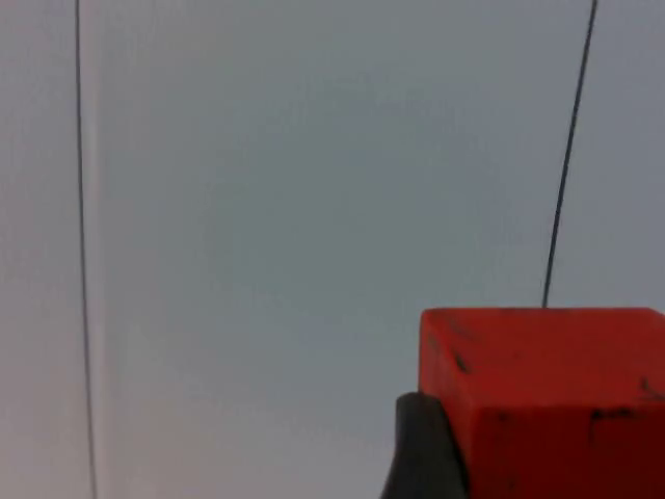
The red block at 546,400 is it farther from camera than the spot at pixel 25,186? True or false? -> false
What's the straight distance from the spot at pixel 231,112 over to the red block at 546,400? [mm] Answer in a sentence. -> The real-world distance between the spot at pixel 231,112 and the red block at 546,400 is approximately 454 mm.
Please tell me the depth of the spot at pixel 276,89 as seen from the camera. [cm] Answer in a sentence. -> Along the camera's viewing axis, the spot at pixel 276,89 is 49.9 cm out.
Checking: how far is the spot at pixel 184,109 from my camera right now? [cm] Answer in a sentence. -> From the lens, the spot at pixel 184,109 is about 51.5 cm away.
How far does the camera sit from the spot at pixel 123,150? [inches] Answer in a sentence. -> Seen from the camera, the spot at pixel 123,150 lies at a depth of 21.0 in.
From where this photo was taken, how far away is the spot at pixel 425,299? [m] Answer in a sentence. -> The distance from the camera to the spot at pixel 425,299 is 0.516 m.
